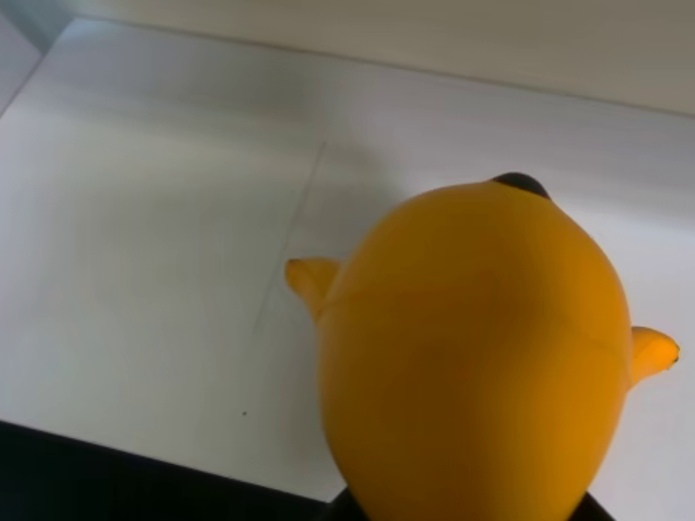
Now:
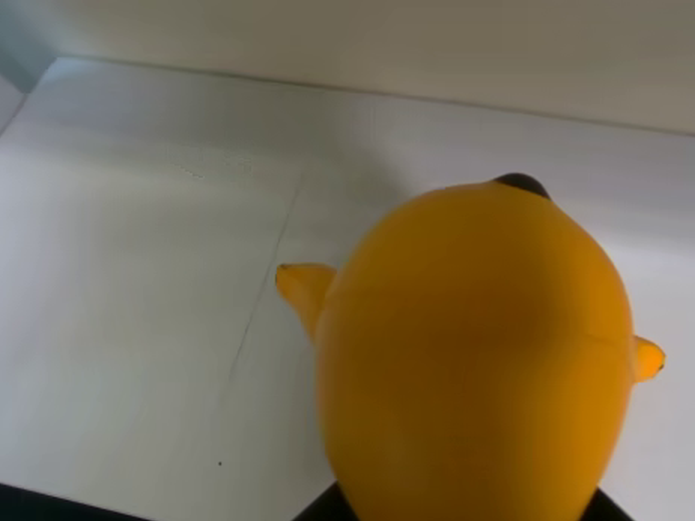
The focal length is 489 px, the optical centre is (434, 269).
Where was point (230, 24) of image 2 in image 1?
out of view
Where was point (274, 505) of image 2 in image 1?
[292, 455]
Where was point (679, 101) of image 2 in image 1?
[689, 84]
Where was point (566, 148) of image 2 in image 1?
[578, 126]
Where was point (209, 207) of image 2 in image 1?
[228, 170]
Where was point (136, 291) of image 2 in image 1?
[155, 249]
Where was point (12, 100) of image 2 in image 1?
[30, 59]
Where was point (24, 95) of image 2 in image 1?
[42, 55]
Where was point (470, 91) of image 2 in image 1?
[486, 67]
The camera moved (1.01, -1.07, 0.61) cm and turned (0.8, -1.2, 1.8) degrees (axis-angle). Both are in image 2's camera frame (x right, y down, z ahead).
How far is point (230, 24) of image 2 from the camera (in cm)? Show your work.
In image 1: out of view, so can't triangulate
Estimated depth: about 21.3 cm
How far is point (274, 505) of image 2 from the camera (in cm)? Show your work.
In image 1: (292, 455)
Lens distortion: small
Without the rotation = (292, 455) rotated by (-0.8, 1.2, -1.8) degrees = (308, 466)
Disparity in y = 466 - 505 = -39 px
Pixels from centre = 466 - 269 = 197 px
Depth = (focal length * move down - pixels from centre * move ahead) / disparity = (489 * (-1.07) - 197 * 0.61) / (-39) = (-523.23 - 120.17) / (-39) = -643.4 / (-39) = 16.5 cm
